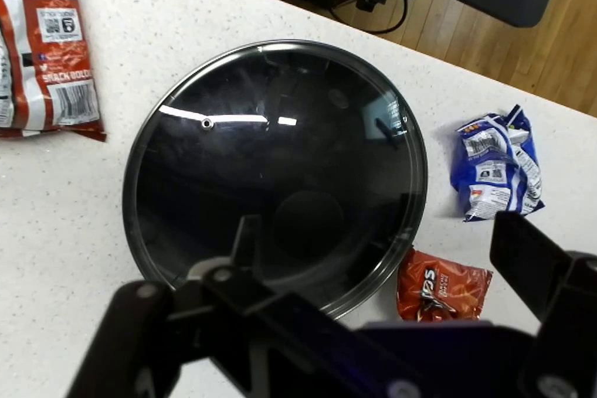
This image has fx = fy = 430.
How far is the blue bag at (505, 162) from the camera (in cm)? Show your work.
Real size ≈ 10.0 cm
Opposite edges: (450, 174), (536, 156)
Size in the image = √((536 - 450)² + (174 - 156)²) = 88 px
Distance = focal length · real size / size in the image = 430 · 10.0 / 88 = 48.9 cm
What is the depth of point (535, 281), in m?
0.14
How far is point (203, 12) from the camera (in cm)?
37.6
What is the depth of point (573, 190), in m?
0.57
